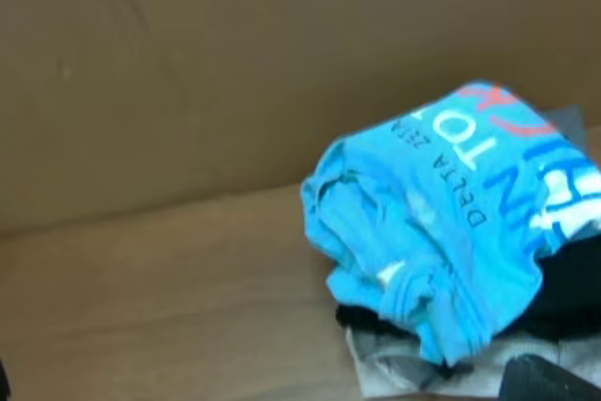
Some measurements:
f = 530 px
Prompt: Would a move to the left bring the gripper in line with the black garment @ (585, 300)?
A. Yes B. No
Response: B

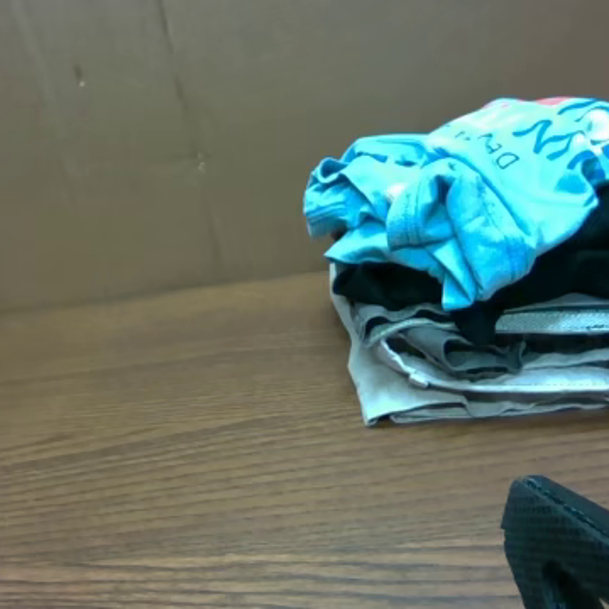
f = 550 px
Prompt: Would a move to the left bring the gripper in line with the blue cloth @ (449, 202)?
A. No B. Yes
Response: A

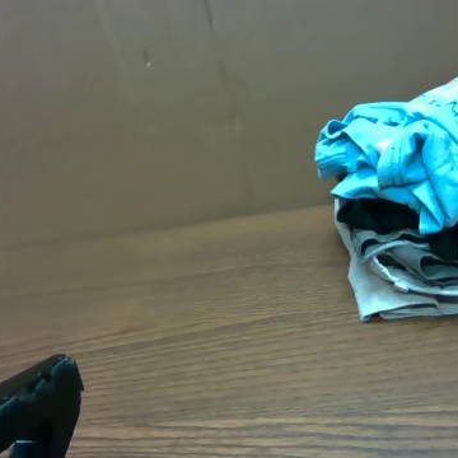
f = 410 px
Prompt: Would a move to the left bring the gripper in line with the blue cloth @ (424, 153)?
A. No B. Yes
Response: A

